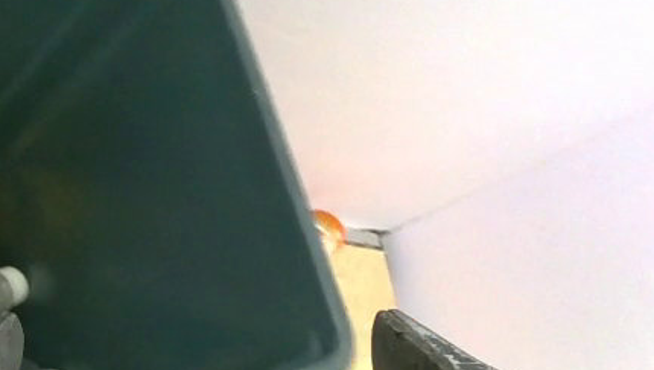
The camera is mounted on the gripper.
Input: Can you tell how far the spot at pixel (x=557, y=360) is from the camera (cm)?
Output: 87.5 cm.
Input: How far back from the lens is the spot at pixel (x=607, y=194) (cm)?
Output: The spot at pixel (x=607, y=194) sits about 87.1 cm away.
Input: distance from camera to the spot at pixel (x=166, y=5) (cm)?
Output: Approximately 38.9 cm.
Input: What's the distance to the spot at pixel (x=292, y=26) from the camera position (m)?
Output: It's 0.523 m away.
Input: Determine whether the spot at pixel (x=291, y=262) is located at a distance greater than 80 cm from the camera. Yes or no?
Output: no
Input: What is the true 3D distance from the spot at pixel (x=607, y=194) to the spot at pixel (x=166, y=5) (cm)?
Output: approx 66.3 cm
